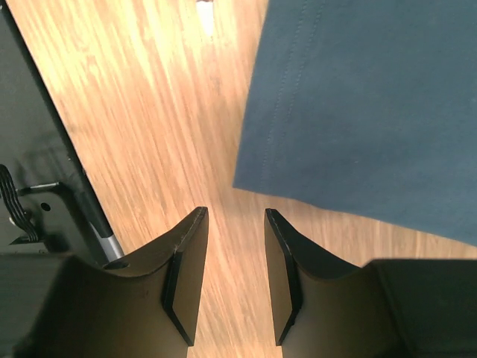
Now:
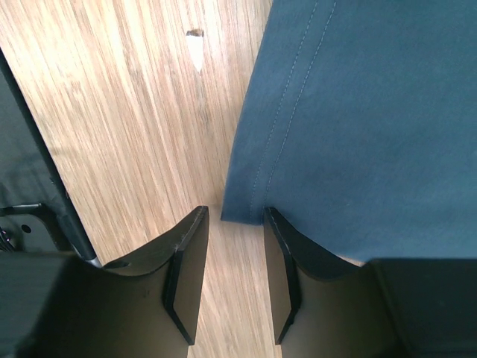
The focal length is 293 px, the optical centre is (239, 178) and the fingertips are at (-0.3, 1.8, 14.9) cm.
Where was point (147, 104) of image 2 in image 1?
[160, 73]
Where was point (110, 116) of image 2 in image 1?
[125, 88]
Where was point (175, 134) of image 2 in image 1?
[188, 101]
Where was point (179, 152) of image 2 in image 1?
[192, 119]
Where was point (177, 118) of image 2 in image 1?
[190, 85]
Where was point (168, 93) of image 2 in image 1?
[181, 60]
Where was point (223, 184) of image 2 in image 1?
[235, 148]
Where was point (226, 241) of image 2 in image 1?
[240, 206]
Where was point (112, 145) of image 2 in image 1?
[128, 116]
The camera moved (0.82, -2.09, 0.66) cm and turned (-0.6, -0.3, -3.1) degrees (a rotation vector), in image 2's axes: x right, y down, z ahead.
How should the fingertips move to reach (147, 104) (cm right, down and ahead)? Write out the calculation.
Match in image 1: (160, 73)
Lens distortion: small
Corrected for the turn = (160, 73) rotated by (0.6, 0.3, 3.1) degrees = (167, 66)
Shift in y = 66 − 104 = -38 px
Pixels from centre = 66 − 178 = -112 px
Depth = (focal length × move down − pixels from centre × move ahead) ÷ shift = (293 × (-2.09) − (-112) × 0.66) ÷ (-38) = (-612.37 − (-73.92)) ÷ (-38) = -538.45 ÷ (-38) = 14.2 cm
Right of the camera = (x − centre x) × depth ÷ focal length = (147 − 239) × 14.2 ÷ 293 = -4.5 cm
Down from the camera = (y − centre y) × depth ÷ focal length = (104 − 178) × 14.2 ÷ 293 = -3.6 cm
From the fingertips = (right, down, depth) − fingertips = (-4.5, -3.6, 14.2) − (-0.3, 1.8, 14.9) = (-4.2, -5.4, -0.7) cm
Between the fingers? no
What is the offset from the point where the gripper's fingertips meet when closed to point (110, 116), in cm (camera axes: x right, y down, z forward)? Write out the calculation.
Match in image 1: (125, 88)
Lens distortion: small
Corrected for the turn = (125, 88) rotated by (0.6, 0.3, 3.1) degrees = (131, 79)
Shift in y = 79 − 116 = -37 px
Pixels from centre = 79 − 178 = -99 px
Depth = (focal length × move down − pixels from centre × move ahead) ÷ shift = (293 × (-2.09) − (-99) × 0.66) ÷ (-37) = (-612.37 − (-65.34)) ÷ (-37) = -547.03 ÷ (-37) = 14.8 cm
Right of the camera = (x − centre x) × depth ÷ focal length = (110 − 239) × 14.8 ÷ 293 = -6.5 cm
Down from the camera = (y − centre y) × depth ÷ focal length = (116 − 178) × 14.8 ÷ 293 = -3.1 cm
From the fingertips = (right, down, depth) − fingertips = (-6.5, -3.1, 14.8) − (-0.3, 1.8, 14.9) = (-6.2, -4.9, -0.1) cm
Between the fingers? no
